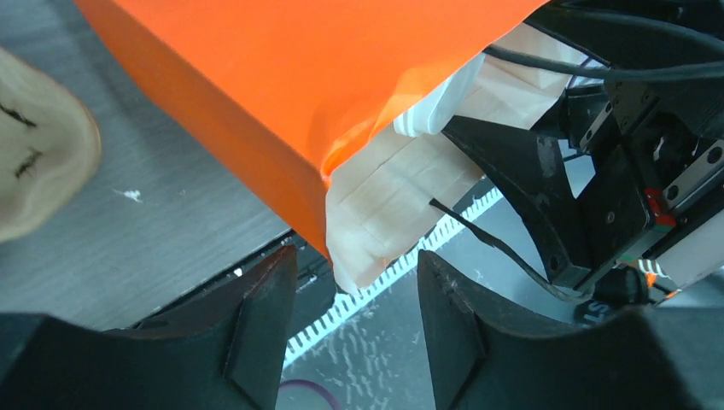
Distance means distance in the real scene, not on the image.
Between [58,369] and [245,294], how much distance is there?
0.179ft

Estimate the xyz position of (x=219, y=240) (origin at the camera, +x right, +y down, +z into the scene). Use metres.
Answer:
(-0.136, 0.032, 0.353)

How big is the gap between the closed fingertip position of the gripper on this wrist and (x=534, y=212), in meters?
0.11

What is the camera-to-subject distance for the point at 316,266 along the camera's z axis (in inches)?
16.16

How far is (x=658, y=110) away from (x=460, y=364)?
152 millimetres

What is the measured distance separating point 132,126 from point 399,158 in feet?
0.75

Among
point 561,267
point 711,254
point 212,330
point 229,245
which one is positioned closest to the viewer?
point 212,330

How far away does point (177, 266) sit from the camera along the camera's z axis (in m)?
0.34

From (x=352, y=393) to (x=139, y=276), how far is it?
284 mm

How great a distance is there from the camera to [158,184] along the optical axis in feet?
1.05

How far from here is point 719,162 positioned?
0.420ft

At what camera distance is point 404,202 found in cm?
22.3

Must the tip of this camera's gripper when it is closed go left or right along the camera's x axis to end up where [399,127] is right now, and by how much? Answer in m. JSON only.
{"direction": "right", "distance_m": 0.023}

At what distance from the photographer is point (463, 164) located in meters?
0.23

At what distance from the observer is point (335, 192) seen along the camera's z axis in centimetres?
22.8

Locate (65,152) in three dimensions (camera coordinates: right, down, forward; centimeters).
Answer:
(-19.1, -3.5, 23.5)

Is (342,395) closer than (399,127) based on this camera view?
No

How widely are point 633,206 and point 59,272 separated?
38.5 cm

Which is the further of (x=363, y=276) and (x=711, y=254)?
(x=363, y=276)

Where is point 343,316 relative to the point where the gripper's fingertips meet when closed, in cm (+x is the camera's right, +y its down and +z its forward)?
(-1.9, 11.1, 28.8)

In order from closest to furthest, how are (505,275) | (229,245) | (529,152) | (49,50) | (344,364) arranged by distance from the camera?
(529,152)
(49,50)
(229,245)
(344,364)
(505,275)

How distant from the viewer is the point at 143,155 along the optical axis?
31.0cm

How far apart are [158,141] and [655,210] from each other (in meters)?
0.34

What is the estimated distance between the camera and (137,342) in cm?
4.5

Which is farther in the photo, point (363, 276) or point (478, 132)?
point (478, 132)

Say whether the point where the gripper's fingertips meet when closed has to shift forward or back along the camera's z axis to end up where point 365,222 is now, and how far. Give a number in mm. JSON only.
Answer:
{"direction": "forward", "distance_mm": 69}

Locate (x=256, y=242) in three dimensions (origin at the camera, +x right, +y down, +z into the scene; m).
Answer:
(-0.106, 0.035, 0.372)
